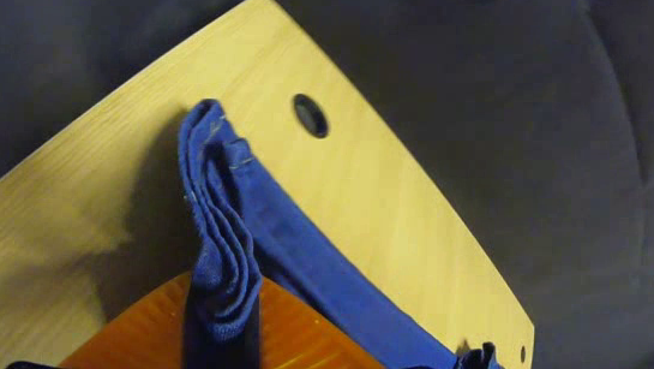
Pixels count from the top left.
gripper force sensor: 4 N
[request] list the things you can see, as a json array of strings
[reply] ["pale wood surface", "blue fabric", "orange ridged object", "dark oval hole or inset in the wood", "dark grey background"]
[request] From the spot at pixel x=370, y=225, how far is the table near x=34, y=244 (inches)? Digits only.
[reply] 13.3
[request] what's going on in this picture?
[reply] a tilted close-up of a pale wood surface with some blue denim-like fabric on it, something orange at the bottom edge and a dark grey background.
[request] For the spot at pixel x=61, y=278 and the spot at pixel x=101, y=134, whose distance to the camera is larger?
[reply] spot at pixel x=101, y=134
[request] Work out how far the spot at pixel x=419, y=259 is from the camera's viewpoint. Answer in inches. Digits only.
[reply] 19.5
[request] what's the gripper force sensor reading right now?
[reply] 4 N
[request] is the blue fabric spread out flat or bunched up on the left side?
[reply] bunched up in folds
